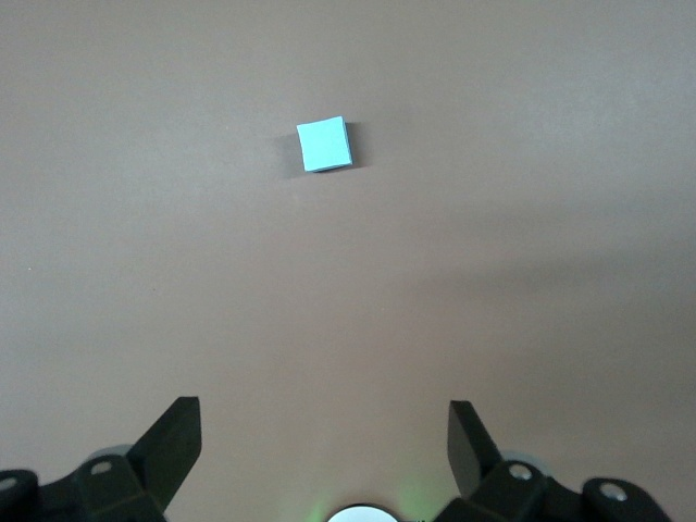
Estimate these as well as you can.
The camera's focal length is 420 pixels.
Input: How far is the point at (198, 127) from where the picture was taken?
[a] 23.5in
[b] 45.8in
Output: a
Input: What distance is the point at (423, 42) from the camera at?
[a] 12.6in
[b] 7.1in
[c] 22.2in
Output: c
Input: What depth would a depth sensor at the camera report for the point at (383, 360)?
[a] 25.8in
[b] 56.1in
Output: a
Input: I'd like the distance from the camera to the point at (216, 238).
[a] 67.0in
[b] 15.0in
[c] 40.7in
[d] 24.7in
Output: d
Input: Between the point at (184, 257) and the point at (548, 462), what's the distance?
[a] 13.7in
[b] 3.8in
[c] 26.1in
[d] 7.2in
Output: c
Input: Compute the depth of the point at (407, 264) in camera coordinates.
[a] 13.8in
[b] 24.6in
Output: b
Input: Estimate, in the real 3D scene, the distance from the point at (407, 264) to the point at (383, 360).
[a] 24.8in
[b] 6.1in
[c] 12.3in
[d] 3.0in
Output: b
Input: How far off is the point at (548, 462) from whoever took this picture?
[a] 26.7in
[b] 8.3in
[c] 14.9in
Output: a
